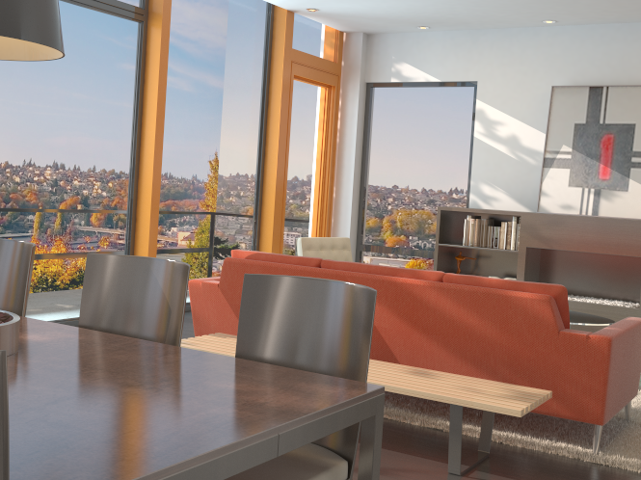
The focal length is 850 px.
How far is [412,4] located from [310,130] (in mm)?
2066

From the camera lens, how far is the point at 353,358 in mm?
2599

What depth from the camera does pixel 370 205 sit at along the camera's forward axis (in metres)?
10.2

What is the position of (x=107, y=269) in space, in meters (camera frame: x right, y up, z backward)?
(-0.78, -0.11, -3.11)

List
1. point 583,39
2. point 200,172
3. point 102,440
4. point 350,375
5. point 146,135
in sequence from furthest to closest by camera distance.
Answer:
1. point 583,39
2. point 200,172
3. point 146,135
4. point 350,375
5. point 102,440

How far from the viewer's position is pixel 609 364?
4.17 meters

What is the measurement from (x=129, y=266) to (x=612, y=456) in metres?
2.63

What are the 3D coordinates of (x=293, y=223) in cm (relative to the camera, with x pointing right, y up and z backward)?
(-31, 19, -969)

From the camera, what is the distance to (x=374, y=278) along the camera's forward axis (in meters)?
4.72

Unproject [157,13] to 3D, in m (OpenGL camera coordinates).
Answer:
(-1.42, 1.98, -7.37)

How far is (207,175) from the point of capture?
8403 mm

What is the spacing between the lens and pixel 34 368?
234 cm

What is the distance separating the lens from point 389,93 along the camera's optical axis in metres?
10.1

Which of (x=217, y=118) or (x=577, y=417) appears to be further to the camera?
(x=217, y=118)

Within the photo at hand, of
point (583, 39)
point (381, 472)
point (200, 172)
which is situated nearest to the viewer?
point (381, 472)

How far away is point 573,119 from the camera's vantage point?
28.7 ft

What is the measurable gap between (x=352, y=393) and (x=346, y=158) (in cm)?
799

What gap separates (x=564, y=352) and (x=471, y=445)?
675mm

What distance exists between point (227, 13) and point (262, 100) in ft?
3.43

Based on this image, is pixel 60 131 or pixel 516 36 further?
pixel 516 36

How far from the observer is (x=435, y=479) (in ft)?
12.6

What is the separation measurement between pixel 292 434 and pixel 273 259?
3.17 meters

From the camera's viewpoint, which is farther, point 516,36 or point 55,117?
point 516,36
